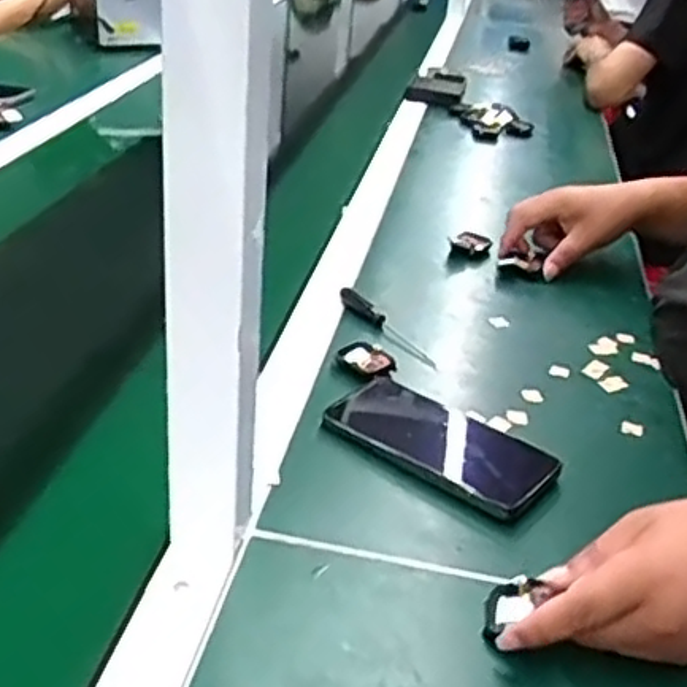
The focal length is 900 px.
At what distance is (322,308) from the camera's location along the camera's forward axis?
85.5 centimetres

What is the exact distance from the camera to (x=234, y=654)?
48.0 centimetres

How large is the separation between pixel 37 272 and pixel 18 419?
0.213 metres

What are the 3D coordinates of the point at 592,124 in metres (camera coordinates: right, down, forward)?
(0.392, -0.344, 1.414)

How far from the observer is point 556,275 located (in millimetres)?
939

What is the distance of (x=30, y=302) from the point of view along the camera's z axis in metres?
1.248

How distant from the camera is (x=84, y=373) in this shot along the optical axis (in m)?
1.278

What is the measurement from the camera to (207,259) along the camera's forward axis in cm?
43.7

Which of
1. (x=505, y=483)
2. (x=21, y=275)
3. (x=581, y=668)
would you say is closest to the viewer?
(x=581, y=668)

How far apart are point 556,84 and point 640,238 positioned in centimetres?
93.9

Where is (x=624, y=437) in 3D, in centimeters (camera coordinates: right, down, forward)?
(22.0, 7.3, 69.9)

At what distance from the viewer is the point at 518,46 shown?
205.0 centimetres

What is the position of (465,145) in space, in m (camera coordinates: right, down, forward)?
(0.198, -0.322, 1.463)

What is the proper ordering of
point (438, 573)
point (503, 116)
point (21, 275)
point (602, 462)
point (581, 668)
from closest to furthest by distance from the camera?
point (581, 668) → point (438, 573) → point (602, 462) → point (21, 275) → point (503, 116)

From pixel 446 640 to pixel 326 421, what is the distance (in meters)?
0.205

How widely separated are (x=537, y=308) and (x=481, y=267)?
8.4cm

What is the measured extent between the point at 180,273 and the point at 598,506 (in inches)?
15.01

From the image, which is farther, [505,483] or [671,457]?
[671,457]

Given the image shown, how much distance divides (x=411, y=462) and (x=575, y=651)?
0.177 metres

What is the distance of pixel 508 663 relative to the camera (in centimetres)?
48.5

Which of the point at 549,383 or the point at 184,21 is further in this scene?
the point at 549,383

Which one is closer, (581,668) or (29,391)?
(581,668)

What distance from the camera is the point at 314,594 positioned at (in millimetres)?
519
